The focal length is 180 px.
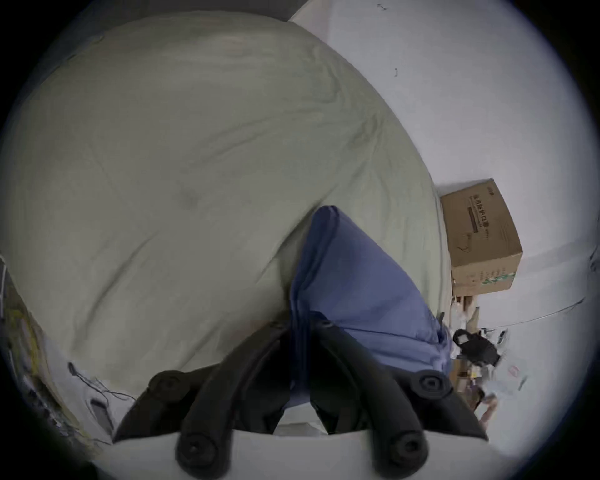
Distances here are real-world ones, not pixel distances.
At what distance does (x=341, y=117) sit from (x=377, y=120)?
0.742ft

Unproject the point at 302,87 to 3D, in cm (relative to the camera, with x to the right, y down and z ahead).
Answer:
(0.3, -21.1, 18.4)

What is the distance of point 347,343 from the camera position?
71 mm

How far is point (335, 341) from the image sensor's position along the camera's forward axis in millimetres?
72

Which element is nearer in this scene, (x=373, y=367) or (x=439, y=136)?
(x=373, y=367)

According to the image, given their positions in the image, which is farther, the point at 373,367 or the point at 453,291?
the point at 453,291

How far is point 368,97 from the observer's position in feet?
1.376

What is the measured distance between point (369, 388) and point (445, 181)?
1427 millimetres

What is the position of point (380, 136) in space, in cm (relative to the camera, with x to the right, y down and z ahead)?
(18.2, -23.8, 33.4)

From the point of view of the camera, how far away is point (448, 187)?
964 millimetres

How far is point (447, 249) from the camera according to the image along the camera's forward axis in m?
0.739

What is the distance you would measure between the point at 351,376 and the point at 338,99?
36.5cm

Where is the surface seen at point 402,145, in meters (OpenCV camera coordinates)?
(0.361, -0.338, 0.503)

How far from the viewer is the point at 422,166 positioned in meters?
0.759

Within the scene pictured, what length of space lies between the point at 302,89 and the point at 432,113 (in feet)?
3.282

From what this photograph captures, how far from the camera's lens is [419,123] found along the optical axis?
722mm

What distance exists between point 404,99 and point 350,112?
805 mm

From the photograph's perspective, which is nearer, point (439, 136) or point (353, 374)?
point (353, 374)

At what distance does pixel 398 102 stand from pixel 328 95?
0.841m

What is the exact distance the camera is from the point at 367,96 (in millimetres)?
415

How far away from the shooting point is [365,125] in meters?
0.292
